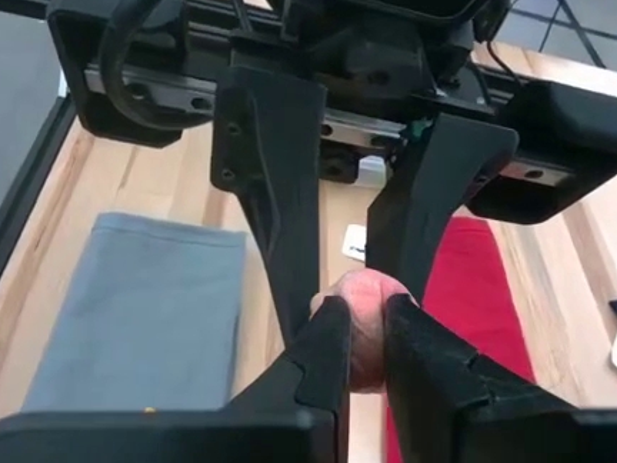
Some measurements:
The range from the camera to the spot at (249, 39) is 13.7 centimetres.
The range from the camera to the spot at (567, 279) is 43.9 centimetres.
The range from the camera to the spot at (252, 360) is 32.4 centimetres.
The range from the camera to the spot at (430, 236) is 13.4 centimetres.
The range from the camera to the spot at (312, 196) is 12.8 centimetres.
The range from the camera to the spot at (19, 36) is 164.7 centimetres.
